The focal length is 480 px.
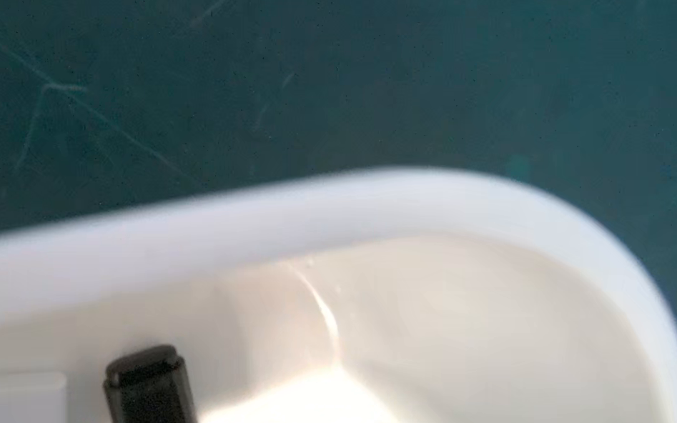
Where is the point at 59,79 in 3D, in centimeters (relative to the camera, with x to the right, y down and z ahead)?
(-5.2, -2.3, 8.0)

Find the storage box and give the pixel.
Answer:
(196,239)

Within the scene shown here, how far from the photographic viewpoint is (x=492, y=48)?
0.13 meters

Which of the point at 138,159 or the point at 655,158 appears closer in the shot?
the point at 138,159

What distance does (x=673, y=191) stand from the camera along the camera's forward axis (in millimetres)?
169

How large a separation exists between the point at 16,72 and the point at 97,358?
0.06m

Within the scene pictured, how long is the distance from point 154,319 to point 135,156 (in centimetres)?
3.3

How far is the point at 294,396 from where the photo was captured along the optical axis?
116 millimetres

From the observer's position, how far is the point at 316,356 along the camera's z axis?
0.383 ft

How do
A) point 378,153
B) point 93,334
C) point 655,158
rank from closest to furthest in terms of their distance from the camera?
point 93,334
point 378,153
point 655,158

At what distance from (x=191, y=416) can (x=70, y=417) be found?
0.03m

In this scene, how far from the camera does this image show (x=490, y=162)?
5.30 inches

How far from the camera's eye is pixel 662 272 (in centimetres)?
17.5

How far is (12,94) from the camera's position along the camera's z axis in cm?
7.6

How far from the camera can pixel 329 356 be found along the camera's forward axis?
118mm

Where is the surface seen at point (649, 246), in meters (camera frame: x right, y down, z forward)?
(0.086, 0.010, 0.170)

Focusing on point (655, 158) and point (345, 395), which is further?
point (655, 158)

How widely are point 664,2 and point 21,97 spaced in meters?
0.16
